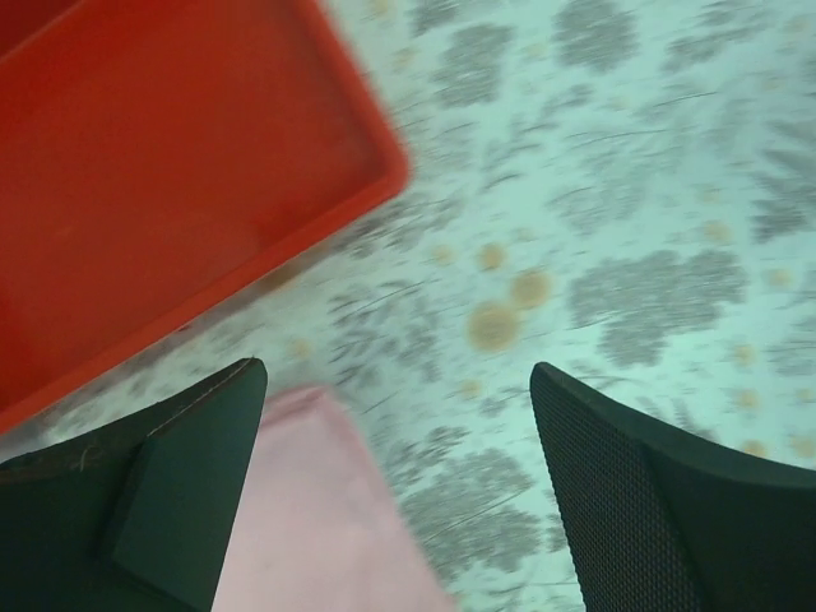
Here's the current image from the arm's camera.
Measured against the claw, the pink t-shirt near x=319, y=529 lies left.
